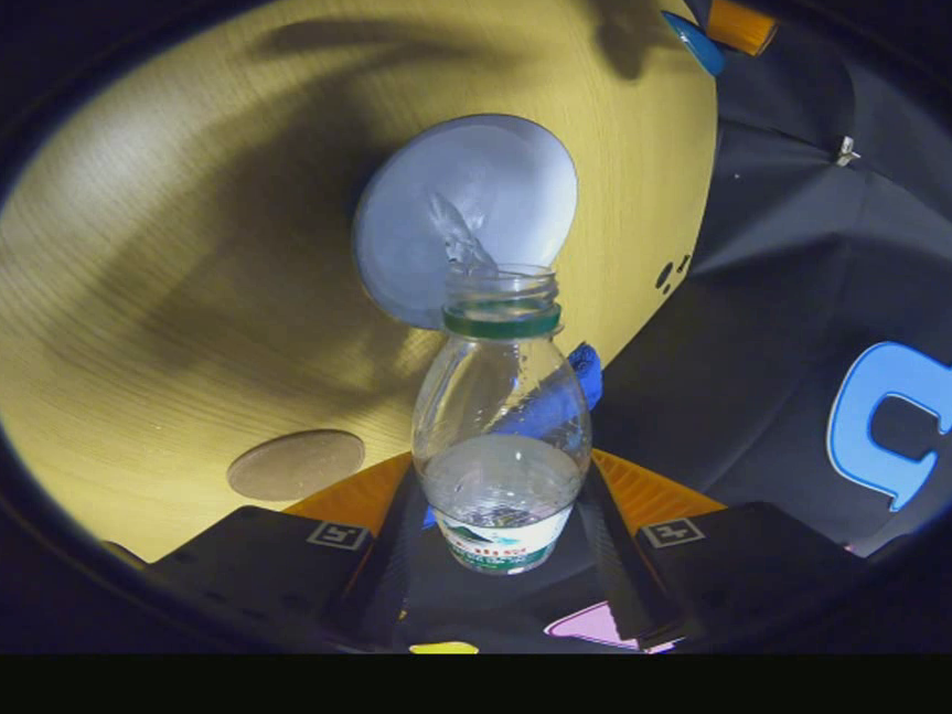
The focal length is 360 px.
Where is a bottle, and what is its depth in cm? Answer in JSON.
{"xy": [501, 441], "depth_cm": 10.5}
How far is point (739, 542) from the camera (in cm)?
6.2
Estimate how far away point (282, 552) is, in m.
0.063
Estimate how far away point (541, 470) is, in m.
0.108
